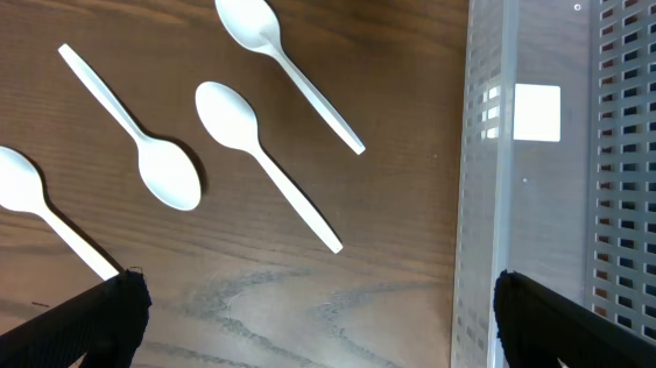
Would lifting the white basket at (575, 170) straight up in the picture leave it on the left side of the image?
no
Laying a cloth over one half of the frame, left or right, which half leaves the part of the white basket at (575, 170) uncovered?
left
